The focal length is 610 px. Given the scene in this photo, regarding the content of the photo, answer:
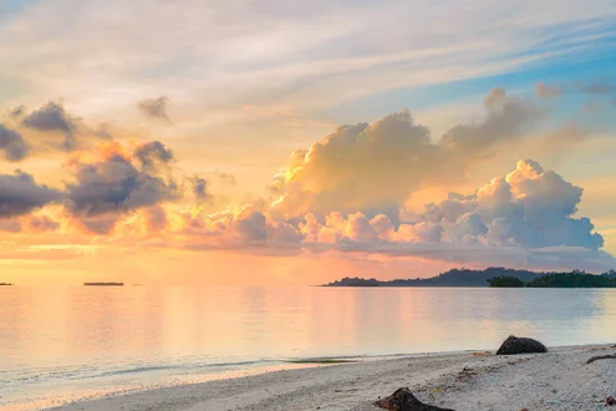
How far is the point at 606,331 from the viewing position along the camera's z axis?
249ft

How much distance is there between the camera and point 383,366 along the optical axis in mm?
34350

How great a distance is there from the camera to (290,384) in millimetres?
28819

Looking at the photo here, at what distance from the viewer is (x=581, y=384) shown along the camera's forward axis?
21.8 metres

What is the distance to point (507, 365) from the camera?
29.5m

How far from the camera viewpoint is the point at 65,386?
34.5 m

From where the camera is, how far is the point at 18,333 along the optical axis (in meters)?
72.7

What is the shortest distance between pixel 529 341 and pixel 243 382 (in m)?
18.2

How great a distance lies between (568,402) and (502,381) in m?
5.22

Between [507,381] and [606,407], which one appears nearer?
[606,407]

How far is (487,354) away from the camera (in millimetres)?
38991

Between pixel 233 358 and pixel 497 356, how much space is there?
22.0 meters

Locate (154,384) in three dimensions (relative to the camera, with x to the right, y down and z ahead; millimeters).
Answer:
(-8592, 10032, 34052)

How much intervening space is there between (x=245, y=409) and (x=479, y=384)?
919 cm

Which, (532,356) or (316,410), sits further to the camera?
(532,356)

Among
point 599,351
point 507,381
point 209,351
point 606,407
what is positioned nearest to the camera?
point 606,407

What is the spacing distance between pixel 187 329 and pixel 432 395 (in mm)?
60854

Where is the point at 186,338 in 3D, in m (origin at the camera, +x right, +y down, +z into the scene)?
(-13.37, 14.54, 66.54)

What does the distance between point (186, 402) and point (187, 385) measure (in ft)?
21.7

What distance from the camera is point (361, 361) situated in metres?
41.4

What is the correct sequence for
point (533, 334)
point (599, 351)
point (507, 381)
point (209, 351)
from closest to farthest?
point (507, 381) < point (599, 351) < point (209, 351) < point (533, 334)

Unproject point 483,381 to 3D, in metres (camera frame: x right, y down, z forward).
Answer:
(7.02, 7.07, 24.64)
